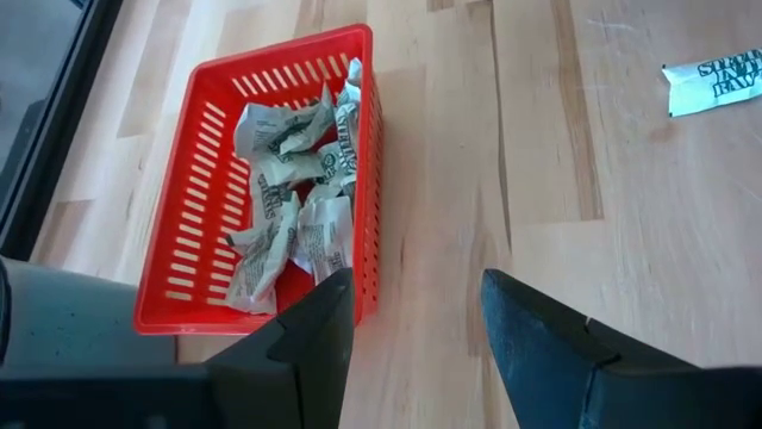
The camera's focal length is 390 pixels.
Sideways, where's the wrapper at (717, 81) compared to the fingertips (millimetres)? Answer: Best guess: 144 mm to the right.
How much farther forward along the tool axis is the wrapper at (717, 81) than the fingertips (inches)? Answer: Approximately 3.6 in.
